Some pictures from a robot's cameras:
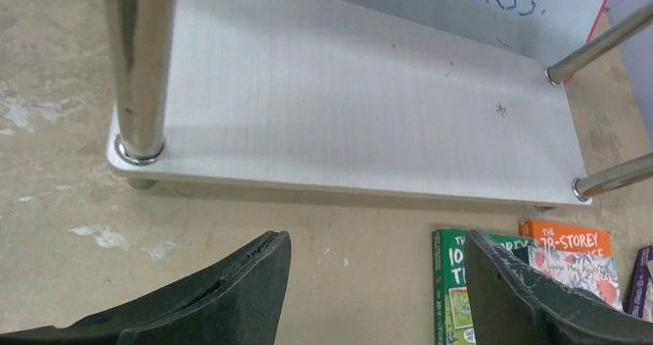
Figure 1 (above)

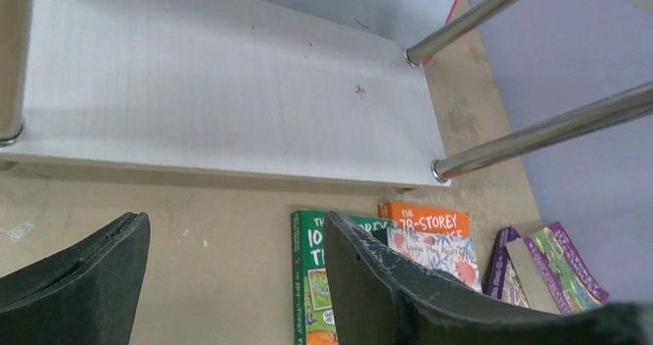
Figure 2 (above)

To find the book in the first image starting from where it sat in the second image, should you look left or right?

right

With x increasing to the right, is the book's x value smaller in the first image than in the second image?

no

